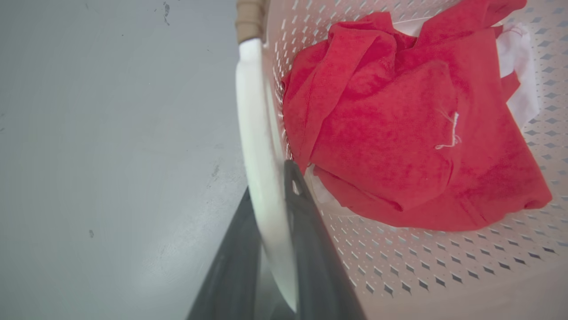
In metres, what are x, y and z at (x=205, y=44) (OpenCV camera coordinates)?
(-0.139, -0.194, 0.388)

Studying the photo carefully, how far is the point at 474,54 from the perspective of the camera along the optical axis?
18.1cm

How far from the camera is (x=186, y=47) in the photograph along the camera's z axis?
38.9 cm

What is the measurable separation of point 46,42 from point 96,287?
0.476 m

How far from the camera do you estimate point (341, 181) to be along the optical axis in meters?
0.214

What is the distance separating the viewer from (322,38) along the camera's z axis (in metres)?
0.207

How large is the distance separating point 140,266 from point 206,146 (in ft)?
0.784

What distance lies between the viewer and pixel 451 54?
0.610 ft

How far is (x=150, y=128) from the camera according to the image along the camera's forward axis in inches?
15.08

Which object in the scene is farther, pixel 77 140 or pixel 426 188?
pixel 77 140

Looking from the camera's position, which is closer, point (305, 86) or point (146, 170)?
point (305, 86)

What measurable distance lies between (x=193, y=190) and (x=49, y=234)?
0.948 feet

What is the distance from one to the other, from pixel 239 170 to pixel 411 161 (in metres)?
0.262

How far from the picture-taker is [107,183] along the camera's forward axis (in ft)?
1.243

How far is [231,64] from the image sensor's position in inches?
15.12

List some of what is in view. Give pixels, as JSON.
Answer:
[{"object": "white side handle", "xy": [257, 116]}]

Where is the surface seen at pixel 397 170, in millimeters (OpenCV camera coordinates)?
(94, 15, 179)
